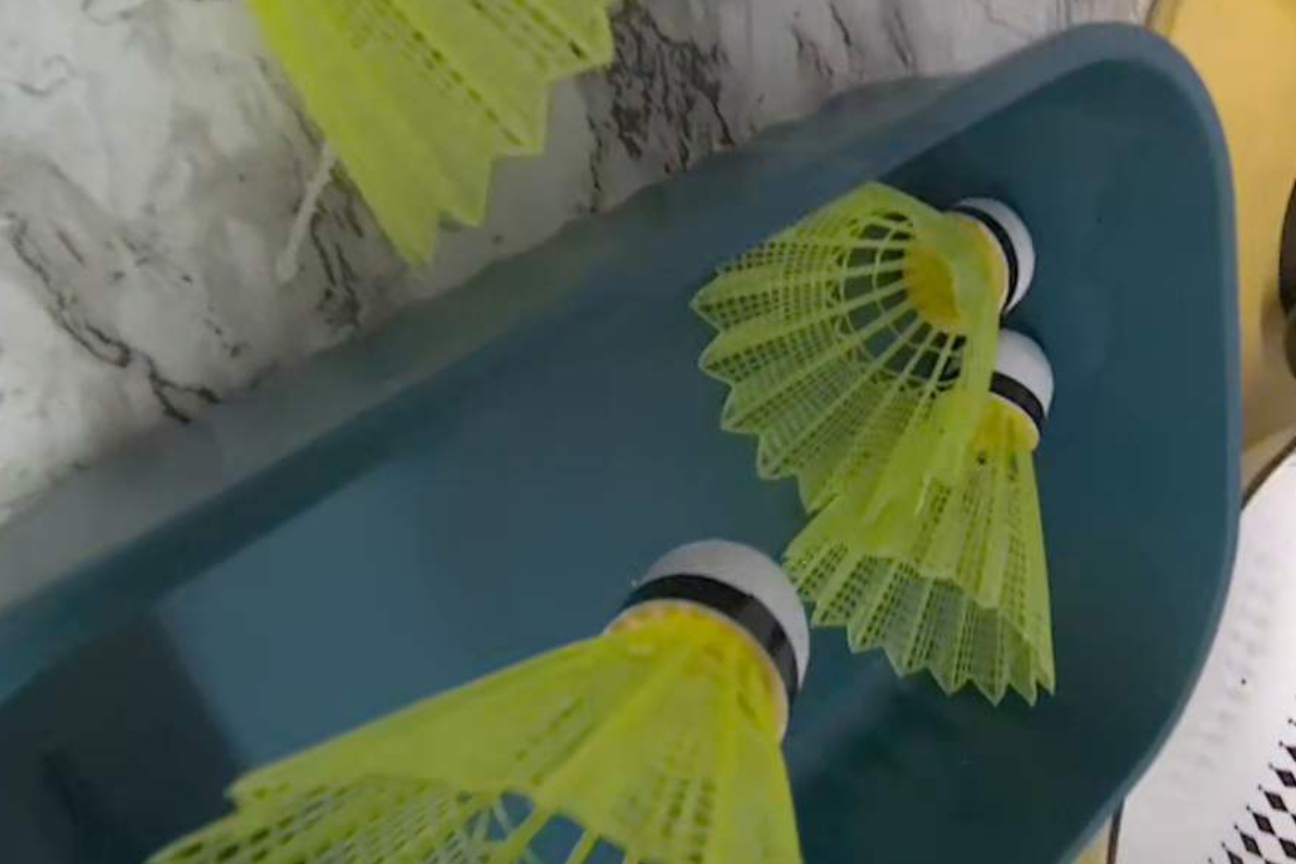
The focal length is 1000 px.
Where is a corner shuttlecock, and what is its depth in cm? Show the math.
Position in the image: (851, 313)
Edge pixels: (733, 431), (1033, 263)
Span in pixels = sqrt((1033 - 733)^2 + (431 - 263)^2) = 344 px
Actual span ≈ 7.3 cm
Distance = focal length * actual span / span in pixels = 1000 * 7.3 / 344 = 21.2 cm
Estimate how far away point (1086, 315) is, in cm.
22.6
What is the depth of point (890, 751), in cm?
24.4
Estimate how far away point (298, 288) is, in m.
0.155
